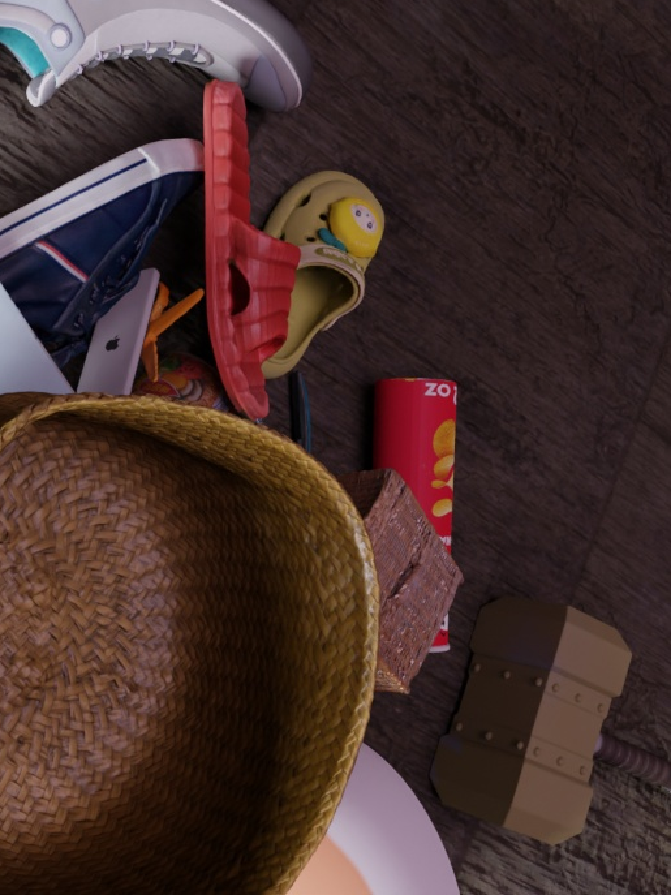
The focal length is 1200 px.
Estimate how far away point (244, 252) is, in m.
0.836
